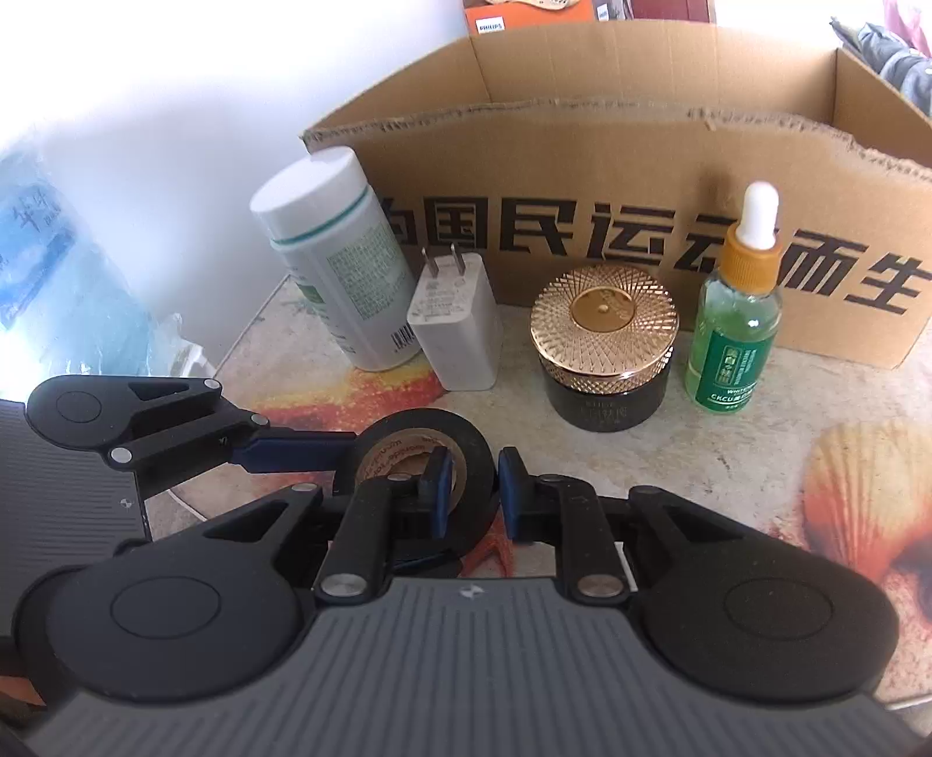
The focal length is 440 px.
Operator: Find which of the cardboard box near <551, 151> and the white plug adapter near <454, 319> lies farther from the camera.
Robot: The white plug adapter
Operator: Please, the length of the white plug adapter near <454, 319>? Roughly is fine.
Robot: 6 centimeters
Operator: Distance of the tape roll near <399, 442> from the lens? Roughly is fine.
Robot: 15 centimeters
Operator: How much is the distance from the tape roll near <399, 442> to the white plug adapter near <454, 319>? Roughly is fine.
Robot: 5 centimeters
